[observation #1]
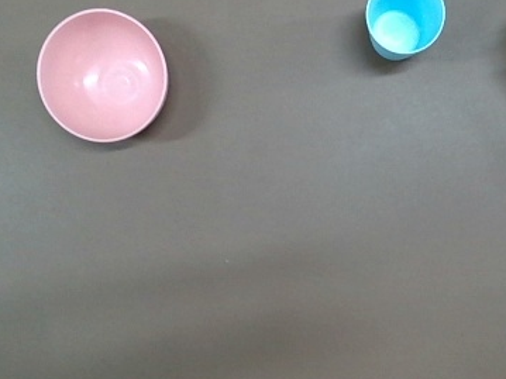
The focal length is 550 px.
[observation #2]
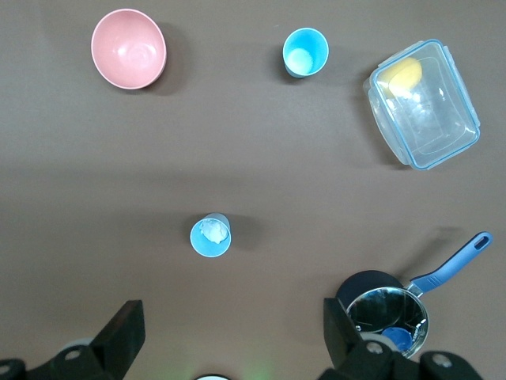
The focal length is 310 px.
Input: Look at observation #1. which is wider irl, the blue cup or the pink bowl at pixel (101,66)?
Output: the pink bowl
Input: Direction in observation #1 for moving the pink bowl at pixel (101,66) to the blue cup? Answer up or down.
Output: up
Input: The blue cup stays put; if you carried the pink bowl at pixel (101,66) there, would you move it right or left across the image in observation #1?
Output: right
